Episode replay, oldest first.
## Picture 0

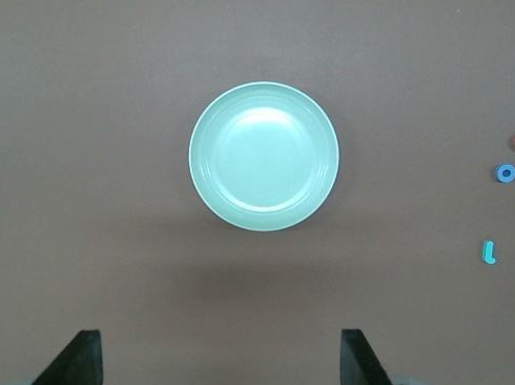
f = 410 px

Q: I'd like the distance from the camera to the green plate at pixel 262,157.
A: 55.3 centimeters
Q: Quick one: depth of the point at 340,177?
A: 56.1 centimeters
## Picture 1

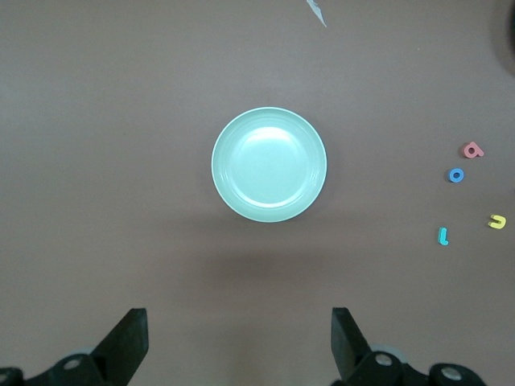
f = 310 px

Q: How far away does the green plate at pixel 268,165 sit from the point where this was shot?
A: 55.4 centimeters
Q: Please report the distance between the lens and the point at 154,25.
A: 52.6 centimeters
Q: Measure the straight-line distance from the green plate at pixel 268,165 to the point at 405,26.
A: 32.4 centimeters
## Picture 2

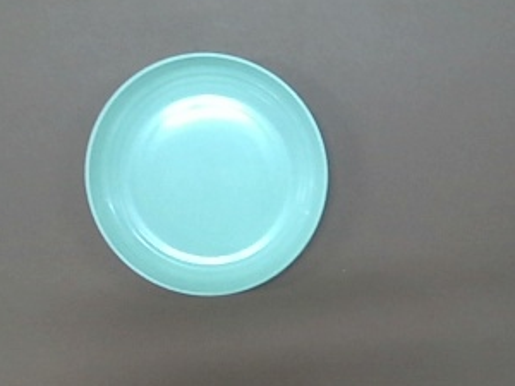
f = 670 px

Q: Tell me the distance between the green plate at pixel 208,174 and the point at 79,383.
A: 22.3 centimeters
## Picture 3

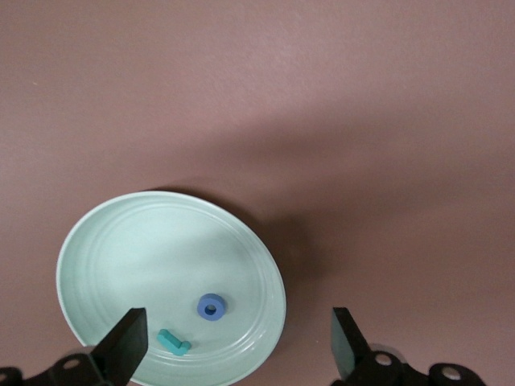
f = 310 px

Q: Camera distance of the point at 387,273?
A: 27.1 centimeters
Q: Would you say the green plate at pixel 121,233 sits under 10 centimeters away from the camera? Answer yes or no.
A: no
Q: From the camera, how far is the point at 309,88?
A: 23.1 centimeters
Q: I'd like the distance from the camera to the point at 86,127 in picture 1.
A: 55.7 centimeters
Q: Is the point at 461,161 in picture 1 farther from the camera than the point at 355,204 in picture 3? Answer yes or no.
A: yes
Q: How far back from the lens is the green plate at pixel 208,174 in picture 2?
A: 56.4 centimeters
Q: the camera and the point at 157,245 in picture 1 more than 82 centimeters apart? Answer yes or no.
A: no
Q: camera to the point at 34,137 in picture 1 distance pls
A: 56.2 centimeters
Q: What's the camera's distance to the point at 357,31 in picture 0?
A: 53.0 centimeters
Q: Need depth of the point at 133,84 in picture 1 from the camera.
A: 54.2 centimeters
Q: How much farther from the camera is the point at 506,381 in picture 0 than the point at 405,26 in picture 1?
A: 9.4 centimeters
